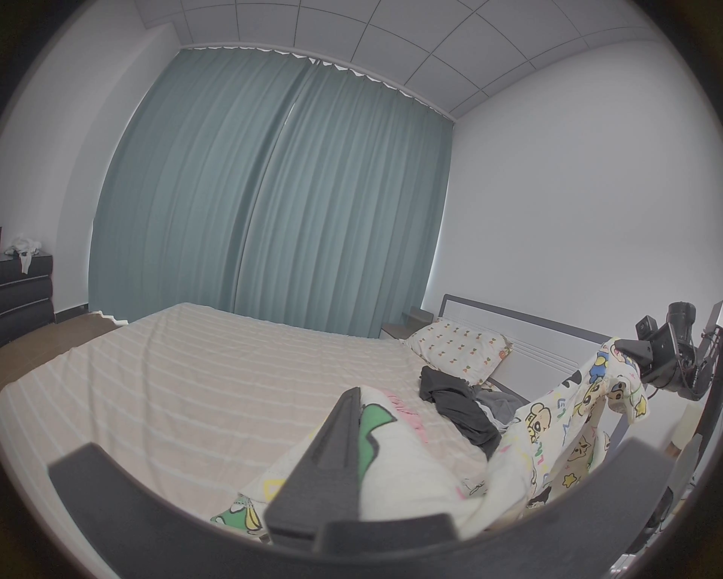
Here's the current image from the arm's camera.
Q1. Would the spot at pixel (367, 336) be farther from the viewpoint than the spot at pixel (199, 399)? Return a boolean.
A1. True

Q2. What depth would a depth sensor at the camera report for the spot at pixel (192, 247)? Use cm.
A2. The camera sees the spot at pixel (192, 247) at a depth of 118.5 cm.

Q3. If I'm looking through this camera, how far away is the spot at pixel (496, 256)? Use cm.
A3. From the lens, the spot at pixel (496, 256) is about 117.6 cm away.

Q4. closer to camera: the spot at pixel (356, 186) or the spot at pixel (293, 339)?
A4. Between the spot at pixel (356, 186) and the spot at pixel (293, 339), the one that comes first in depth is the spot at pixel (293, 339).

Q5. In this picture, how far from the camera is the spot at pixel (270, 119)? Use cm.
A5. The spot at pixel (270, 119) is at a depth of 120.0 cm.

